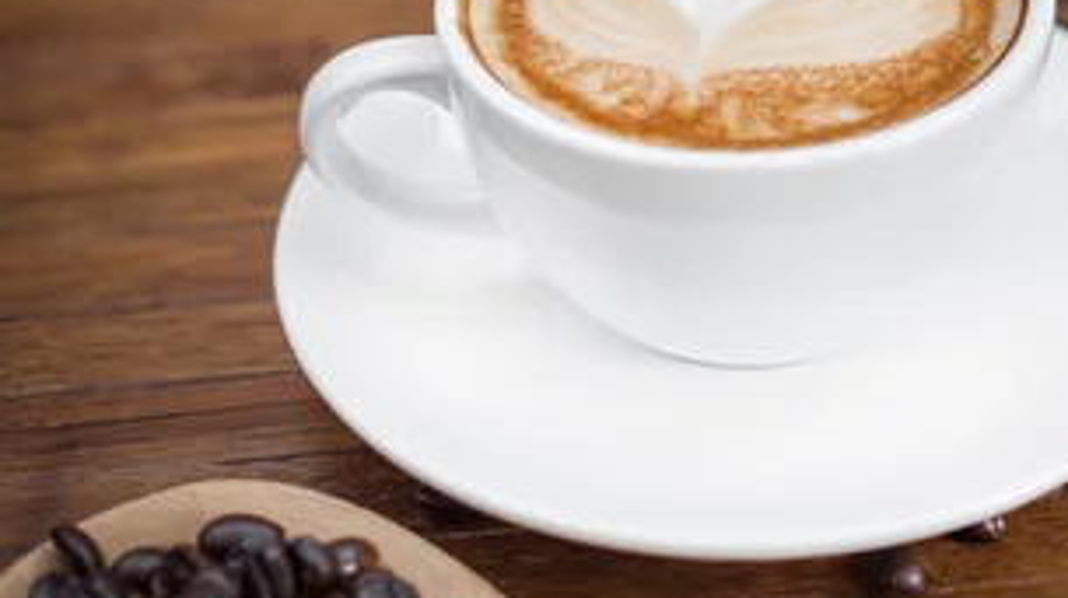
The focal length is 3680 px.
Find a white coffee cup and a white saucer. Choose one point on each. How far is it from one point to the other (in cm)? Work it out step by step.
White coffee cup: at (688, 201), depth: about 57.3 cm
White saucer: at (793, 435), depth: about 58.4 cm
Difference in the image plane: about 4.2 cm
Depth difference = 58.4 - 57.3 = 1.1 cm
Distance = sqrt(difference in the image plane^2 + depth difference^2) = sqrt(4.2^2 + 1.1^2) = 4.3 cm
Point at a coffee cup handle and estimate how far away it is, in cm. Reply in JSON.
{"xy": [358, 85], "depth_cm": 60.8}
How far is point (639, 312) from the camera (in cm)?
59.4
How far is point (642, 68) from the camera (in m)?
0.604
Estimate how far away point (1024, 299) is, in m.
0.612
